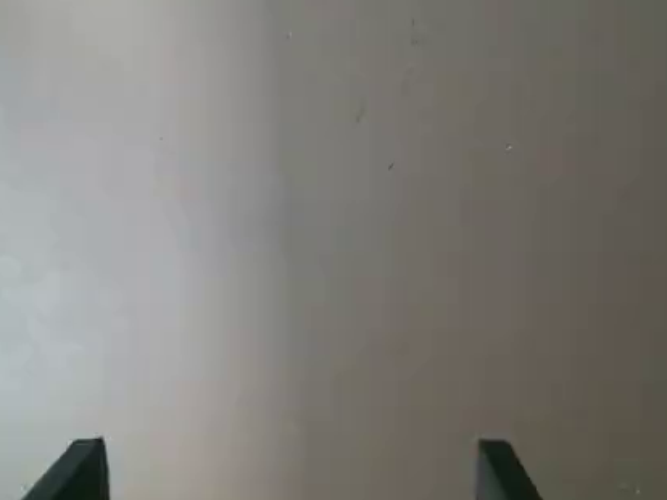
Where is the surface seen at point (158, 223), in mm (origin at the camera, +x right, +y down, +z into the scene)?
(-174, -27, 620)

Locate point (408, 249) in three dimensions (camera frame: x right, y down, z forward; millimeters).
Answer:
(73, -1, 609)

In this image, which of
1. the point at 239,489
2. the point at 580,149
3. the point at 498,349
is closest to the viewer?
the point at 580,149

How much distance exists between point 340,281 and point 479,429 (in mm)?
208

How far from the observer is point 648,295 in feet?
1.98

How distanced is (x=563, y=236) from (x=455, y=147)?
0.13 meters

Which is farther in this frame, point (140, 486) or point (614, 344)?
point (140, 486)

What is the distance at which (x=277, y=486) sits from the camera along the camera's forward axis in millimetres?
665

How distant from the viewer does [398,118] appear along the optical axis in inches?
23.06

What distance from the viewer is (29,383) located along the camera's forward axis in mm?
662

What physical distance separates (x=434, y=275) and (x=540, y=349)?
0.424 feet

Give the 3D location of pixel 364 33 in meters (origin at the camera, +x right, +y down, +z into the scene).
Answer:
(0.029, -0.202, 0.573)

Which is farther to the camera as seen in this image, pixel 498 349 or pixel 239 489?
pixel 239 489

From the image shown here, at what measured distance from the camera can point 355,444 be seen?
2.134 ft

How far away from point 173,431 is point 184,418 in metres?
0.02

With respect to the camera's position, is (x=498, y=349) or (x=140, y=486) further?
(x=140, y=486)

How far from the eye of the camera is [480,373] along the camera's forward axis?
0.63 metres

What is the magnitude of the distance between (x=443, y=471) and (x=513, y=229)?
0.852 ft

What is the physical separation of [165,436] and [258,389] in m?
0.12

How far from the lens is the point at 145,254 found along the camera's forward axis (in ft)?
2.06

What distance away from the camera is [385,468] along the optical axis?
653 millimetres

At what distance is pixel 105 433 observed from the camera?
667 mm

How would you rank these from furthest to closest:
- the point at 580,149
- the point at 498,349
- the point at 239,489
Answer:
the point at 239,489 → the point at 498,349 → the point at 580,149
